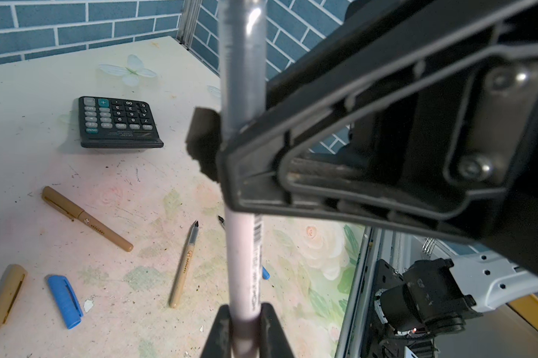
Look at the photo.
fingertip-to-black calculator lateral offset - Left by 22 cm
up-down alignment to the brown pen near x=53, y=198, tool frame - Down by 9 cm
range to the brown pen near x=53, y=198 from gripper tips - 35 cm
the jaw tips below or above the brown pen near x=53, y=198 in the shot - Below
